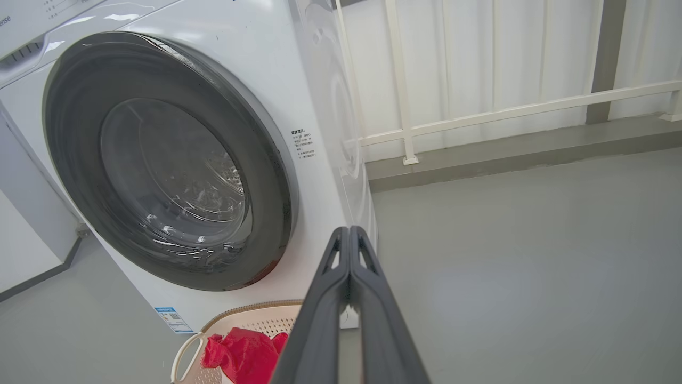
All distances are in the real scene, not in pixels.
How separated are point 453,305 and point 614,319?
0.978 feet

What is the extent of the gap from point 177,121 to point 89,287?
3.791ft

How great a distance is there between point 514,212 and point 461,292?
40.1cm

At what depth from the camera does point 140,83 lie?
383 millimetres

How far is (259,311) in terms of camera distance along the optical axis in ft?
1.932

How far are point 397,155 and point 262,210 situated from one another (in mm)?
995

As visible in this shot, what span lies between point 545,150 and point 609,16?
1.843 feet

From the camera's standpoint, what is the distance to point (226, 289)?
0.553 meters

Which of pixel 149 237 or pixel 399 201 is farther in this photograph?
pixel 399 201

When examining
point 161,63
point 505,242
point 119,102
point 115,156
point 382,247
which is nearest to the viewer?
point 161,63

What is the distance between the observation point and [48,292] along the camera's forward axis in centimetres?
117.5

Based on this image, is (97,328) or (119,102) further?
(97,328)

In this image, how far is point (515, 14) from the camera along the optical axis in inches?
39.58

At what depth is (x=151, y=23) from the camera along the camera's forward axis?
1.198 feet

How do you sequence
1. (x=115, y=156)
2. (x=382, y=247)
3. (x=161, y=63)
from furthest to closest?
(x=382, y=247) > (x=115, y=156) > (x=161, y=63)

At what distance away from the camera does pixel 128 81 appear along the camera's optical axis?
38.4 centimetres

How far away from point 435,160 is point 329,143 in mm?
916

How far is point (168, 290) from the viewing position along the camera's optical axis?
635 millimetres

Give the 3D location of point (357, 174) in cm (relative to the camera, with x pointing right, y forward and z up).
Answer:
(4.6, 65.4, 4.2)

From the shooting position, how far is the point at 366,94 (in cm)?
120.3

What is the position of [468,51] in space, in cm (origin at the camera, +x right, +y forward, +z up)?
(54.6, 108.2, 58.7)

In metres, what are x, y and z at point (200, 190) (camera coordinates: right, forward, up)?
(-0.291, 0.550, 0.001)

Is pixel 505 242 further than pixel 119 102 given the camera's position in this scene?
Yes
